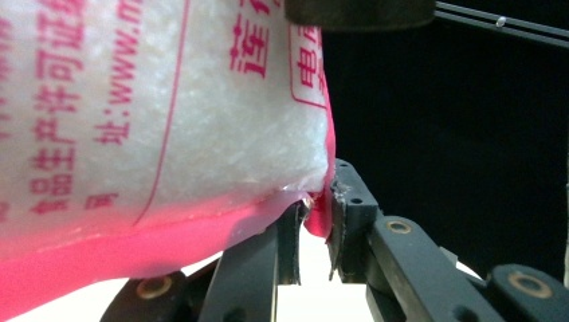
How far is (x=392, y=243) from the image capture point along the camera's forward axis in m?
0.067

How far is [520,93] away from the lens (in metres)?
0.374

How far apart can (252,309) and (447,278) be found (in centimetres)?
3.7

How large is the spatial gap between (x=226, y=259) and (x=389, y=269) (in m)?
0.036

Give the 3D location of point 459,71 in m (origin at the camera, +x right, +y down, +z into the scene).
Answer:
(0.237, -0.121, 0.392)

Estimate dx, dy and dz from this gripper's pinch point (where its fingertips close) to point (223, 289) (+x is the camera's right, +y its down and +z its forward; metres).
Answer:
(-0.021, 0.016, -0.059)

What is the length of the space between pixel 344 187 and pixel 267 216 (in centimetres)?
2.7

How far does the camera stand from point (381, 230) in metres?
0.072

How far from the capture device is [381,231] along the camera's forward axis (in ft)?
0.235

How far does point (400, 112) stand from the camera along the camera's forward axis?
433 millimetres

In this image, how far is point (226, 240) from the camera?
0.066 meters

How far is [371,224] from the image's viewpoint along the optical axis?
78mm

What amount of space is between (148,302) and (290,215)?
1.52 inches

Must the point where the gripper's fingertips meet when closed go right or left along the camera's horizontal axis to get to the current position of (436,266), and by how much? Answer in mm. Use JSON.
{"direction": "right", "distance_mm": 21}

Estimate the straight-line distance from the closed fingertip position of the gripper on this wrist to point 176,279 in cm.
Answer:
6.5

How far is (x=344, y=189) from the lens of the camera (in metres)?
0.085

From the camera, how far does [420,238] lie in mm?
69

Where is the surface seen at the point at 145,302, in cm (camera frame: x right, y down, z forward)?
(-2.5, 2.6, 5.3)

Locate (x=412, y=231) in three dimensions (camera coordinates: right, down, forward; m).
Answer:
(0.031, 0.017, 0.071)

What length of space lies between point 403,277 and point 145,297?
50 millimetres
